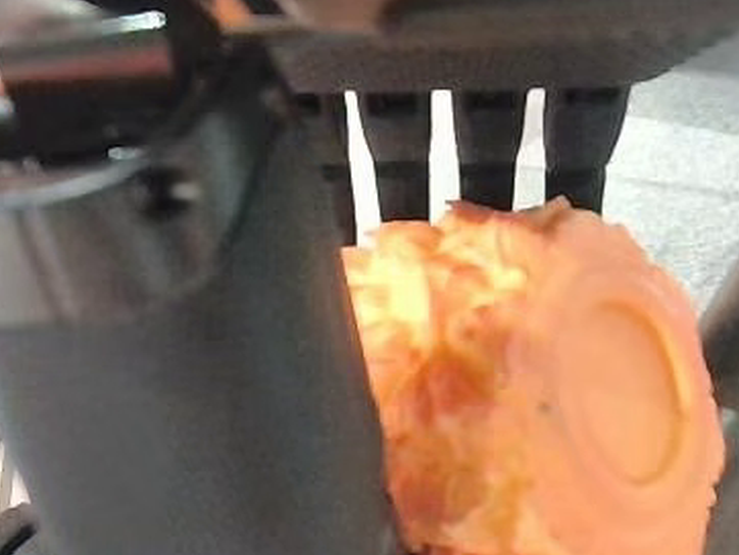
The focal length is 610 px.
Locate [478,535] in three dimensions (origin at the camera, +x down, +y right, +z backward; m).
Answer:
(0.036, 0.015, -0.084)

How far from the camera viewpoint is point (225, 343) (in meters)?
0.051

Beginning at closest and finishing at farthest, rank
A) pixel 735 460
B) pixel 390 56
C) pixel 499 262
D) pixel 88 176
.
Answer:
pixel 88 176
pixel 390 56
pixel 499 262
pixel 735 460

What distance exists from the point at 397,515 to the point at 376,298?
0.107 feet

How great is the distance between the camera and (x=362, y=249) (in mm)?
109

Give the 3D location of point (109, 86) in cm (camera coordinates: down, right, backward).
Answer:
(-1.4, -1.9, -4.7)

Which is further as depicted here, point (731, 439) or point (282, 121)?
point (731, 439)

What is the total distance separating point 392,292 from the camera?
9.9 cm

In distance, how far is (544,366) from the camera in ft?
0.283

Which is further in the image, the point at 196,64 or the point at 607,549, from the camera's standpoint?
the point at 607,549

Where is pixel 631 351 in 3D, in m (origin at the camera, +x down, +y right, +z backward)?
(0.012, 0.042, -0.095)

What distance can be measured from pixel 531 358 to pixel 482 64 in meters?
0.041

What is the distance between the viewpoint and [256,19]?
50 mm

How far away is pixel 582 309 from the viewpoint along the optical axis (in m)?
0.092

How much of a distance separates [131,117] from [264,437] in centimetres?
2.9

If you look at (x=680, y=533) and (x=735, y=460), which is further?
(x=735, y=460)

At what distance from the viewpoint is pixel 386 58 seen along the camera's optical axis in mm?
75

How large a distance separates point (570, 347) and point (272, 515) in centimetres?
5.0

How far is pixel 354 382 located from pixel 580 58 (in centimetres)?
4.5

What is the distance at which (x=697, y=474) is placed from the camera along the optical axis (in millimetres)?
98

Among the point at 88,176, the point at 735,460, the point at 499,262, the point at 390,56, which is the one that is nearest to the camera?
the point at 88,176

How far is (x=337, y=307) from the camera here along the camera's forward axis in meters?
0.061

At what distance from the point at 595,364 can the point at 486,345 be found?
18mm
